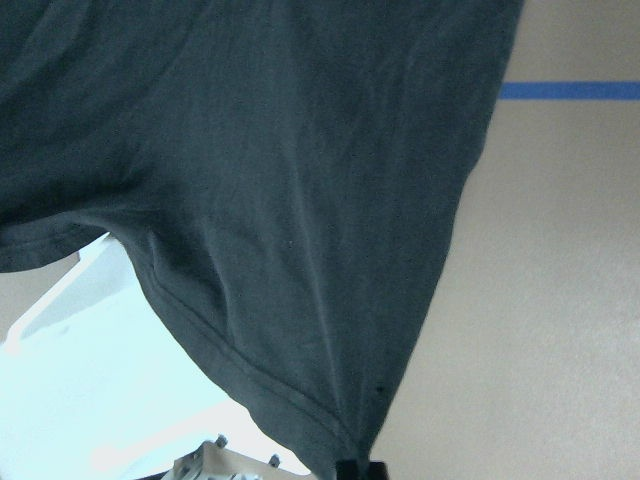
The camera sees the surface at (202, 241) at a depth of 12.5 in.
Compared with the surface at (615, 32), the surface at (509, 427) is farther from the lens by 3.3 in.
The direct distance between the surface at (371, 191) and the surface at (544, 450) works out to 8.5 in.
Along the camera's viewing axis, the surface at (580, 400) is 11.7 in out.
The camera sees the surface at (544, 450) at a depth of 12.5 in.
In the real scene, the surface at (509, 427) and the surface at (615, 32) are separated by 10.1 in, point to point.
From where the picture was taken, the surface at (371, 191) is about 11.1 in away.
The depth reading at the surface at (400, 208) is 11.3 in.
